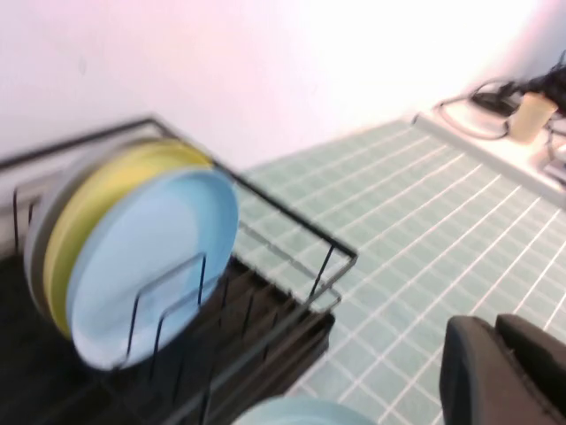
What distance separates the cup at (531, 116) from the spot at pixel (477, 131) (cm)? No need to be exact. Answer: The 3D distance between the cup at (531, 116) and the spot at pixel (477, 131) comes to 13 centimeters.
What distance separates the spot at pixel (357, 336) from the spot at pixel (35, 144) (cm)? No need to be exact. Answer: The 3D distance between the spot at pixel (357, 336) and the spot at pixel (35, 144) comes to 40 centimeters.
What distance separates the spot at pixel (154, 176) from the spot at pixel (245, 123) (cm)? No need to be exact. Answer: The 3D distance between the spot at pixel (154, 176) and the spot at pixel (245, 123) comes to 38 centimeters.
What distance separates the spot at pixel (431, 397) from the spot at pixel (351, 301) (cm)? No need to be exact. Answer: The 3D distance between the spot at pixel (431, 397) and the spot at pixel (351, 301) comes to 14 centimeters.
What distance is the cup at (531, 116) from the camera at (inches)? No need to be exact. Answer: Along the camera's viewing axis, the cup at (531, 116) is 50 inches out.
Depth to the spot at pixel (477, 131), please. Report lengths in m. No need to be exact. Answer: The camera is separated from the spot at pixel (477, 131) by 1.27 meters.
